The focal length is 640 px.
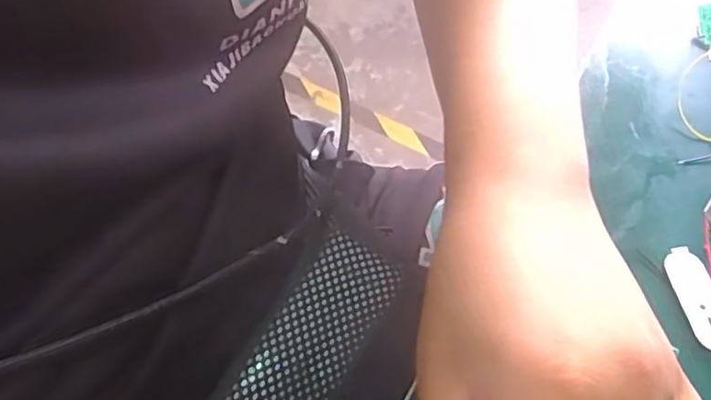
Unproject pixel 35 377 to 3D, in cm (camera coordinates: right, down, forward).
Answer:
(-11.0, 6.2, 24.7)

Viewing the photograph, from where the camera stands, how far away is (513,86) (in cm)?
26.4

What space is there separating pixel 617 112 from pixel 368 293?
0.558 ft

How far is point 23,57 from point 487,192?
0.479 ft

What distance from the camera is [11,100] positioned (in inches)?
7.52

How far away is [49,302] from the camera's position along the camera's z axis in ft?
0.779

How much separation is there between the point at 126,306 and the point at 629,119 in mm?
262

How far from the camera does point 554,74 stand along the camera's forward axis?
0.279 m

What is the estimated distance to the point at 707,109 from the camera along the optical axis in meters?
0.335

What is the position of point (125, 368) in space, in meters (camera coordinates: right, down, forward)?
(-0.089, 0.067, 0.274)

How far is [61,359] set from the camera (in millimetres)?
251

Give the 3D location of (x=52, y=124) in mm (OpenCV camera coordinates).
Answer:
(-86, -22, 202)

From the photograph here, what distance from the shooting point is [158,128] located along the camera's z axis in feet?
0.761

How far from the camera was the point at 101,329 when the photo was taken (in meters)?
0.257

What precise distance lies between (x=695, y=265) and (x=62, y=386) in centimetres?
26.8

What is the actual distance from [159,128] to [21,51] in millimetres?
52

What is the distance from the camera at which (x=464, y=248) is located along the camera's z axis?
218mm

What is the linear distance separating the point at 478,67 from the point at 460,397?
146mm
